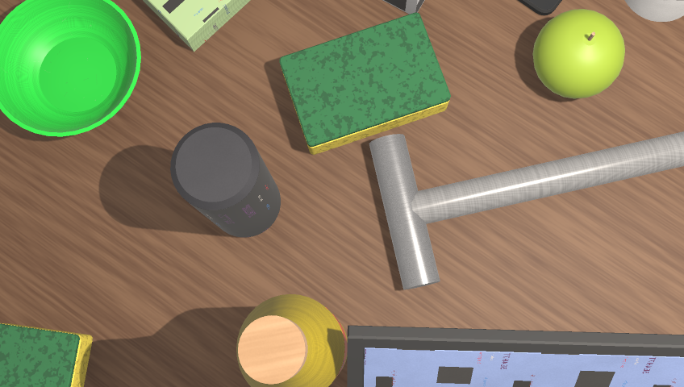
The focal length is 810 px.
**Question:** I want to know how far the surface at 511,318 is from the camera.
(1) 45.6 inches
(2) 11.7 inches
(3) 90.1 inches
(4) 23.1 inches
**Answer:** (4)

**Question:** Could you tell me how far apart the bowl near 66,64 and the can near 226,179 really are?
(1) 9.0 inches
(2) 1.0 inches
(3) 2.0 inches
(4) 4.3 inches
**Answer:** (1)

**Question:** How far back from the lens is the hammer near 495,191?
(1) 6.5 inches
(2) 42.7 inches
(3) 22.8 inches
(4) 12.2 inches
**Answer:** (3)

